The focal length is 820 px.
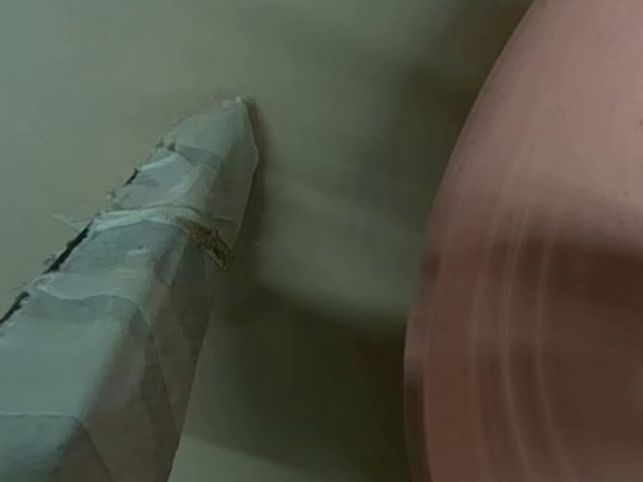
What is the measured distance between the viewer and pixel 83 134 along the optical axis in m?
0.13

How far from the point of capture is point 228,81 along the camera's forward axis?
12.8 cm

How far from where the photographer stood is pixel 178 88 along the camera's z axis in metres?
0.13

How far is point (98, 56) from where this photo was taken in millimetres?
128

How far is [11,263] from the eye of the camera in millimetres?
139
